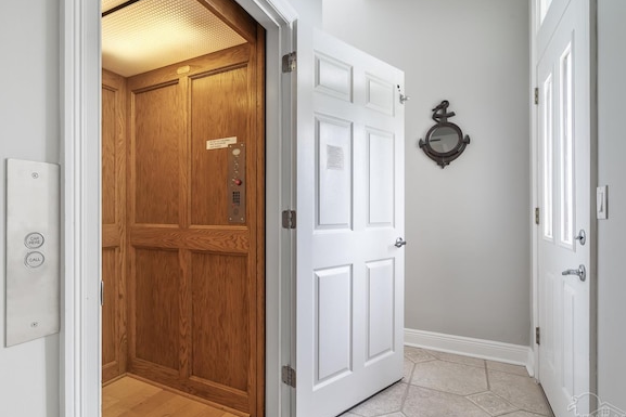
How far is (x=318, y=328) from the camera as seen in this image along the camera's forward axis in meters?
1.77

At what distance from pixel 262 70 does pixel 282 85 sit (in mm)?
164

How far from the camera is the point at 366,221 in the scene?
6.79 ft

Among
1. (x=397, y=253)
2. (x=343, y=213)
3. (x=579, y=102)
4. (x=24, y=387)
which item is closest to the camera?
(x=24, y=387)

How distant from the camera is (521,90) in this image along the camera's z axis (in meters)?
2.60

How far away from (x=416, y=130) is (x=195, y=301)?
223 cm

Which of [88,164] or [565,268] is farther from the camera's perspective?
[565,268]

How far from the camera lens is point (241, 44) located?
187 centimetres

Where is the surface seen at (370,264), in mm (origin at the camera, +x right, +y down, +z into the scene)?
(354, 349, 2097)

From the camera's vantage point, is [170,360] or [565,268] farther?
[170,360]

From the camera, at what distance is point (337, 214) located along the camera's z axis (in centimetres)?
190

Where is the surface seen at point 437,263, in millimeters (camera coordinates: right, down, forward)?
(1047, 466, 2871)

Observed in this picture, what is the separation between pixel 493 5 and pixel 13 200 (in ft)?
10.7

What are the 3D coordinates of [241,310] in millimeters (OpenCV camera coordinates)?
(-401, 568, 1862)

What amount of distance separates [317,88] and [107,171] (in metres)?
1.52

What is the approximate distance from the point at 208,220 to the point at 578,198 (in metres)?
1.85

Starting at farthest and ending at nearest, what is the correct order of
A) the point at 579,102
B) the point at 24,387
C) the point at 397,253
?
the point at 397,253, the point at 579,102, the point at 24,387

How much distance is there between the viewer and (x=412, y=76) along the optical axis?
297 centimetres

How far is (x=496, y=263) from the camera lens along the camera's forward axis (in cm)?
267

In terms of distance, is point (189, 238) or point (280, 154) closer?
point (280, 154)

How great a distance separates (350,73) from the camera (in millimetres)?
1997

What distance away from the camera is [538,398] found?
2116mm

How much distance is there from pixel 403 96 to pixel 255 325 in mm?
1784
